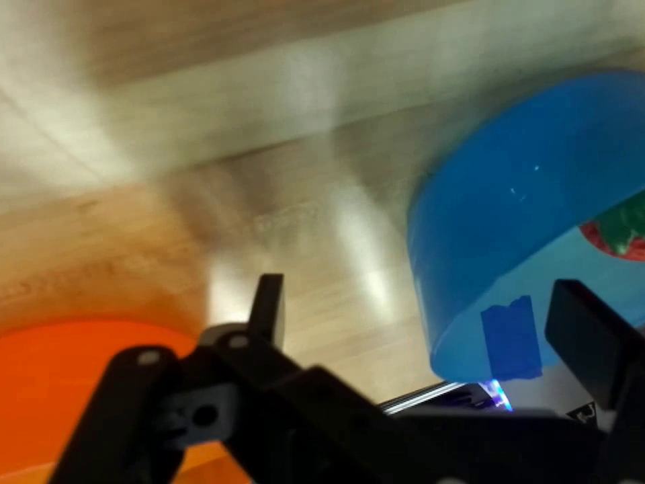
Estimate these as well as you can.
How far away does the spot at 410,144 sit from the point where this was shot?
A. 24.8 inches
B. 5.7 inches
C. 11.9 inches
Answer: B
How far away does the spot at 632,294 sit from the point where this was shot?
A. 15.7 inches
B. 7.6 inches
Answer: B
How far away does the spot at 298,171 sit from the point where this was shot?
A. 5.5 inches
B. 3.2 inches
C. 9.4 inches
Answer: A
